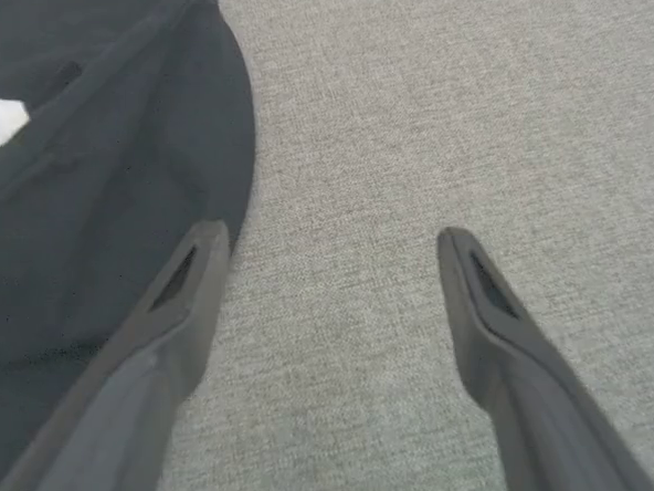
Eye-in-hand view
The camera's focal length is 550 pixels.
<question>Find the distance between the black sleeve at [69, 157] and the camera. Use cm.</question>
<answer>It's 18.1 centimetres away.</answer>
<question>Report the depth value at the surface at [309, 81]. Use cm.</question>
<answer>21.1 centimetres.</answer>
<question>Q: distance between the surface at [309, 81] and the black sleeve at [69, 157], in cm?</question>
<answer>Roughly 9.4 centimetres in a straight line.</answer>
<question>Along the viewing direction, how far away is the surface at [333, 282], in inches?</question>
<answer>6.7 inches or so.</answer>
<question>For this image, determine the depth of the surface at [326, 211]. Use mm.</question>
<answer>It's roughly 182 millimetres from the lens.</answer>
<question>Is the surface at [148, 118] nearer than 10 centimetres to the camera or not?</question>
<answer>nope</answer>
